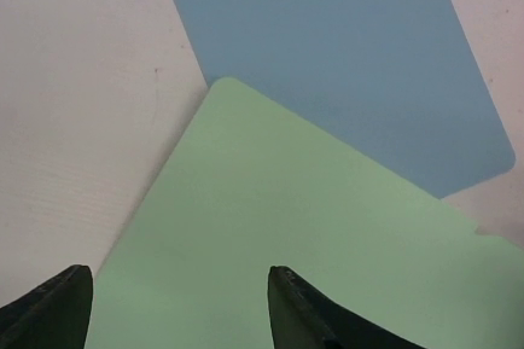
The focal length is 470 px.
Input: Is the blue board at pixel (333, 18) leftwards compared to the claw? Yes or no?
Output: No
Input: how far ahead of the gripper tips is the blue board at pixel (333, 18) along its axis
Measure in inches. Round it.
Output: 11
